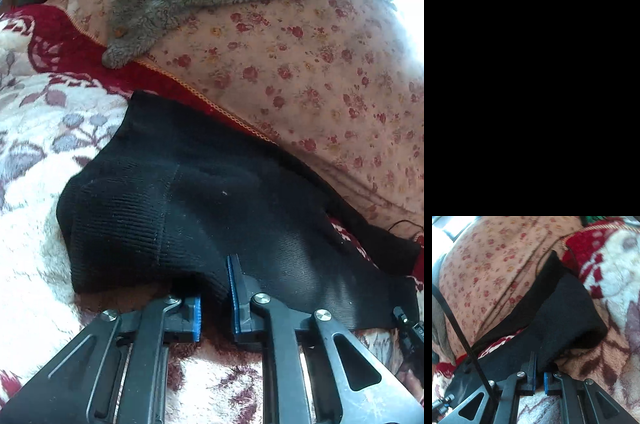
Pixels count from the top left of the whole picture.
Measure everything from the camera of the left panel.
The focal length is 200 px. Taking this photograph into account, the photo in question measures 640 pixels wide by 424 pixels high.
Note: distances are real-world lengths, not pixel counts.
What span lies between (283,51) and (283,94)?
0.09 meters

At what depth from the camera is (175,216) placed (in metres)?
0.10

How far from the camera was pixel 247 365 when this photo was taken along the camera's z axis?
0.11 m

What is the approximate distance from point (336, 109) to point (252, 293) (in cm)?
36.9

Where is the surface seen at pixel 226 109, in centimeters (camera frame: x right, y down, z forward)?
(2.5, -17.2, 30.6)

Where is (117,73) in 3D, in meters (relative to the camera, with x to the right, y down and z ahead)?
(-0.159, -0.232, 0.248)

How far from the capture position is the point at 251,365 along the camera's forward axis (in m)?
0.11

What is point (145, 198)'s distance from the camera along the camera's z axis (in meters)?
0.10

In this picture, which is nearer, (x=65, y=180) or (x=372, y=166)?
(x=65, y=180)

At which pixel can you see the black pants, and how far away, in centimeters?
[217, 202], 14.4 centimeters

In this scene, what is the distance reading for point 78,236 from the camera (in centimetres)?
8.3

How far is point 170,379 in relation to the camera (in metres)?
0.09

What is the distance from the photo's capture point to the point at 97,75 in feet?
0.76

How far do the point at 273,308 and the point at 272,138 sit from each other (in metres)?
0.31

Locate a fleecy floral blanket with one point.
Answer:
(5,195)

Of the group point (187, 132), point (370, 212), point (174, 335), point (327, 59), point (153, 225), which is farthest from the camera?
point (370, 212)

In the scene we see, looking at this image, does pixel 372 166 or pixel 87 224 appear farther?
pixel 372 166

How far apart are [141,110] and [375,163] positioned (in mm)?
435

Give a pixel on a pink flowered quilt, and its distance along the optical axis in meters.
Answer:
[347,98], 0.276 meters

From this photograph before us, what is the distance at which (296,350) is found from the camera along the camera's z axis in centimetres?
4.9
